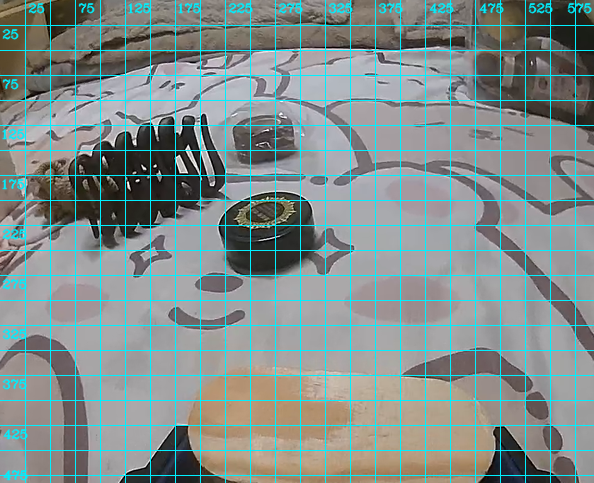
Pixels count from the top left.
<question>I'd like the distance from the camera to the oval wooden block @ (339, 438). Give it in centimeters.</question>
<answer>9</answer>
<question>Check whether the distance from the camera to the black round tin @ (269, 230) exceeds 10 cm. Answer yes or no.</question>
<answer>yes</answer>
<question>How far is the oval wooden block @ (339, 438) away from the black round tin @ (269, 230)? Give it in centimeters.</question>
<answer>11</answer>
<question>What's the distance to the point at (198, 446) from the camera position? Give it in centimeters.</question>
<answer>9</answer>
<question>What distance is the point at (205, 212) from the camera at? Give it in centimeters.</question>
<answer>24</answer>
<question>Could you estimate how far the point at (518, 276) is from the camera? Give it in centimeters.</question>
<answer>17</answer>
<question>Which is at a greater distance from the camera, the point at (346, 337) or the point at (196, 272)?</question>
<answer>point at (196, 272)</answer>
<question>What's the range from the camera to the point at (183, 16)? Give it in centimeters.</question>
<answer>77</answer>
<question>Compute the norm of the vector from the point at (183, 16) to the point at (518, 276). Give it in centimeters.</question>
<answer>90</answer>
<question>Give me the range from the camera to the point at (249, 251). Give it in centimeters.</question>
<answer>19</answer>
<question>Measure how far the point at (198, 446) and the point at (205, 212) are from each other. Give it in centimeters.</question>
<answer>17</answer>
